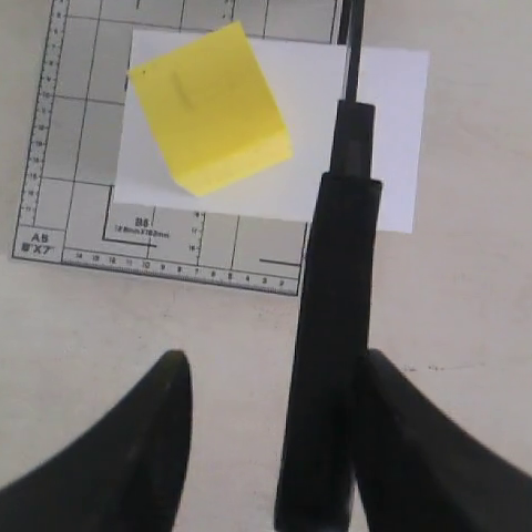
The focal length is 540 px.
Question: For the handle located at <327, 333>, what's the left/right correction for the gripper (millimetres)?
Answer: Looks like 13mm to the right.

